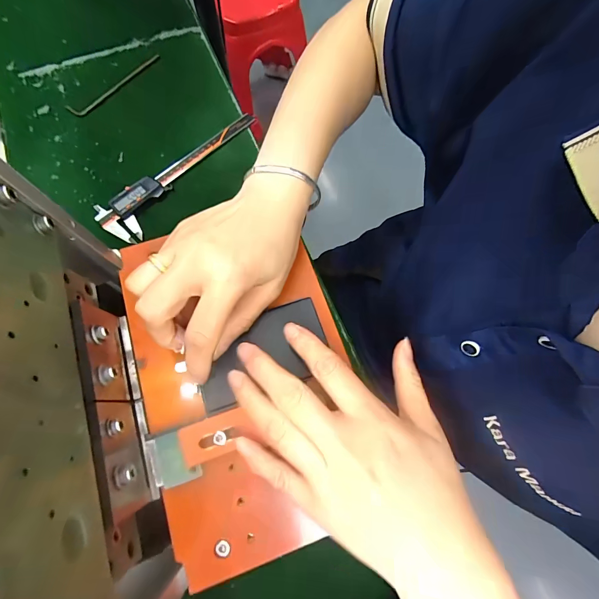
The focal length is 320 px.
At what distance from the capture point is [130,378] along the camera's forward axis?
219 millimetres

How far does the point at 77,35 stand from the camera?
1.739ft

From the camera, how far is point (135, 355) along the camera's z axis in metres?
0.22

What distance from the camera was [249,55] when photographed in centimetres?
103.0

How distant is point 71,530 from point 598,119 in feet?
0.93

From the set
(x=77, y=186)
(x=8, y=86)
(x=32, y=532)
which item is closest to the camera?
(x=32, y=532)

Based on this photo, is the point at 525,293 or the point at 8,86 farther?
the point at 8,86

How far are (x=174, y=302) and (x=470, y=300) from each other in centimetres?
18.7

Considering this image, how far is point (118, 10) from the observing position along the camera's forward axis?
502 mm

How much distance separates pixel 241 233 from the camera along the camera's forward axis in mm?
197

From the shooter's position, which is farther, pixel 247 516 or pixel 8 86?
pixel 8 86

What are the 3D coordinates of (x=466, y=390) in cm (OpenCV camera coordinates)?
(11.5, 6.3, 22.0)

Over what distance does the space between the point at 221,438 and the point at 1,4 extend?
71.2 centimetres

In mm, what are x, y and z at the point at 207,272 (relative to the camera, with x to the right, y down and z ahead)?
(-53, -15, 184)

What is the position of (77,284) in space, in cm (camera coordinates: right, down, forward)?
(-14.4, -1.0, 20.8)

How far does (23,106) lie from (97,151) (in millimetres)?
130

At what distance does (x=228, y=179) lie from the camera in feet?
1.34

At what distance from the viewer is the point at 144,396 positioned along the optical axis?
0.707 feet

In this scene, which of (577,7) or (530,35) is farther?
(530,35)

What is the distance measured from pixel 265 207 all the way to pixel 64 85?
1.450ft

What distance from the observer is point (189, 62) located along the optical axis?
1.655ft

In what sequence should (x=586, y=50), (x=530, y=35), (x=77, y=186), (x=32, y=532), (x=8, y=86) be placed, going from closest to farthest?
(x=32, y=532) → (x=586, y=50) → (x=530, y=35) → (x=77, y=186) → (x=8, y=86)

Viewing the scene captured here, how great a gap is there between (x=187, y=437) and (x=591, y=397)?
21.2 cm
